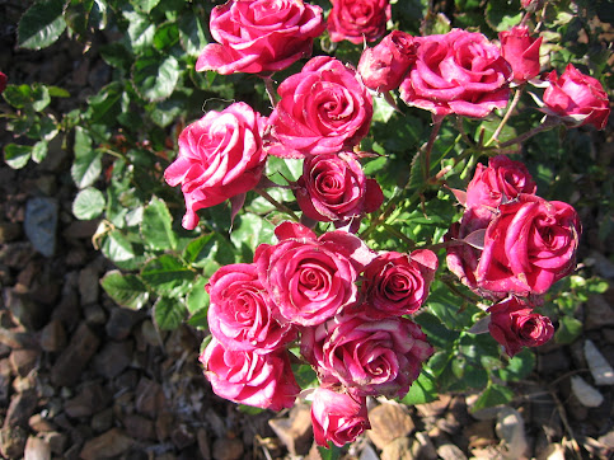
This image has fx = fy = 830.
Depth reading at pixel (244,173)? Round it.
36 centimetres
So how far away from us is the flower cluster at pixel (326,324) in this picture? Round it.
36 centimetres
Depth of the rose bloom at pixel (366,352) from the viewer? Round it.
35 centimetres
